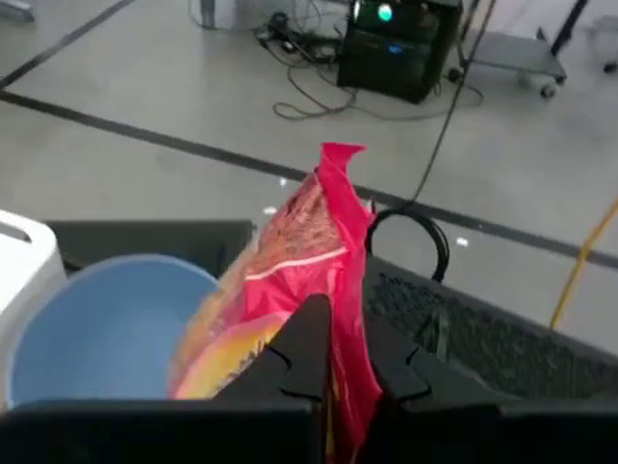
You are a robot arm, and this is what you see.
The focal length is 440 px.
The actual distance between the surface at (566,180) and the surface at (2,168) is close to 2.4 m.
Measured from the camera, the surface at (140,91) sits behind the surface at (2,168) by 0.4 m.
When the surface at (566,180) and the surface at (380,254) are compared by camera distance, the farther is the surface at (566,180).
